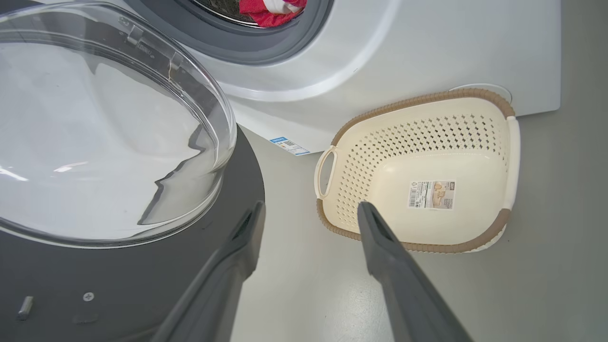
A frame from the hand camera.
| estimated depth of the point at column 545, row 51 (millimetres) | 260 |
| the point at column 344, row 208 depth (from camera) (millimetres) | 493 |
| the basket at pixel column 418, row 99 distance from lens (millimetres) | 379 |
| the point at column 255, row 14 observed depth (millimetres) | 414 |
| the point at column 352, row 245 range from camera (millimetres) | 546 |
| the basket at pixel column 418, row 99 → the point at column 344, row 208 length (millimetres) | 242 |
